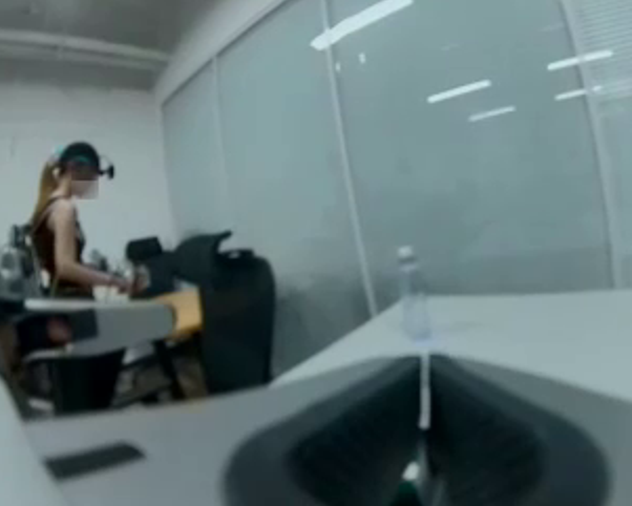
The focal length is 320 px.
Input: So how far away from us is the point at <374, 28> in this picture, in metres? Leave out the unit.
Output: 1.221
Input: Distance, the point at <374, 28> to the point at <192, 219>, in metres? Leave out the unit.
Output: 2.179
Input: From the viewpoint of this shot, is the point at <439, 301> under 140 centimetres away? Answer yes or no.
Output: Yes
